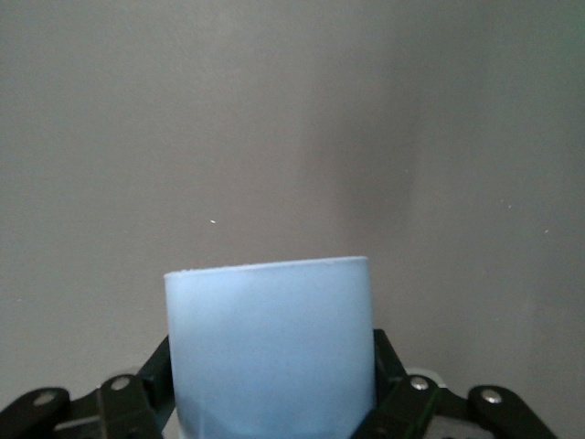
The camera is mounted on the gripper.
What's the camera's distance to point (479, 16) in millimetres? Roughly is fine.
354 mm
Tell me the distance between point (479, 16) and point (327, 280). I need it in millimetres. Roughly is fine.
376 mm
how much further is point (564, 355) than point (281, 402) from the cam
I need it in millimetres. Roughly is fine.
267 mm
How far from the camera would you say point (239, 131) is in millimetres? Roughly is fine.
347 mm
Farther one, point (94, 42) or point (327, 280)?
point (94, 42)
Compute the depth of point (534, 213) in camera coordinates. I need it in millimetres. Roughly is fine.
366 mm
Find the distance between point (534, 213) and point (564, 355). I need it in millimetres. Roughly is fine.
156 mm
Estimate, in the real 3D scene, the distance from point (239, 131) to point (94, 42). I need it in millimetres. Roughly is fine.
161 mm
